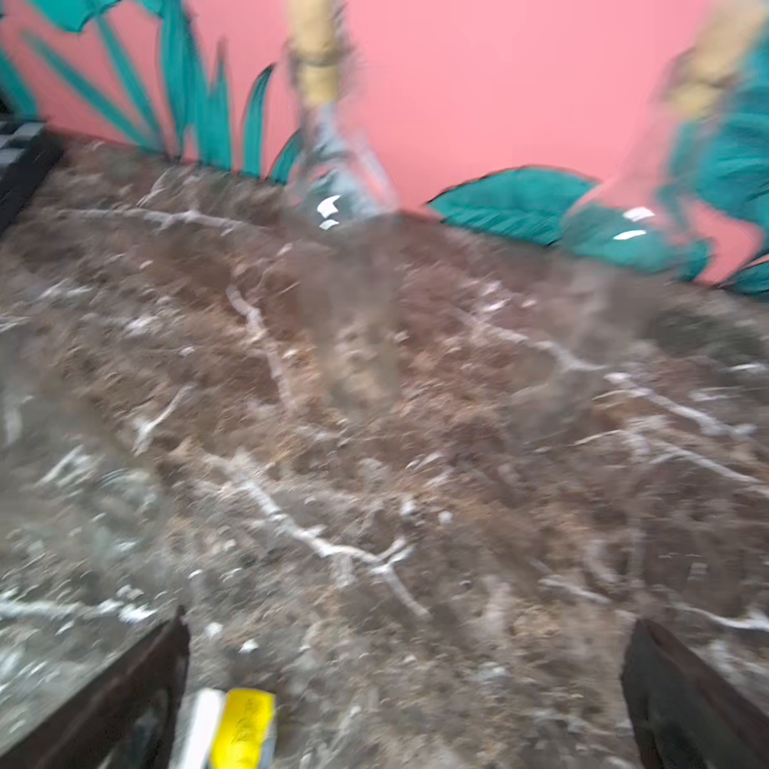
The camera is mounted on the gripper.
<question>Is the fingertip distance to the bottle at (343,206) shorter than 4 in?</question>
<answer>No</answer>
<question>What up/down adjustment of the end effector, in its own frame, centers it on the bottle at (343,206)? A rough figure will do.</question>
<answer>3 in up</answer>
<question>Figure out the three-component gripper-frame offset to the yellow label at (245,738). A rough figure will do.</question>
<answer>4 in left, 8 in down and 3 in forward</answer>
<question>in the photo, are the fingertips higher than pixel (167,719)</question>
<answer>Yes</answer>
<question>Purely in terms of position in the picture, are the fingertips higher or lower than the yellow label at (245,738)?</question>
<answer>Higher</answer>
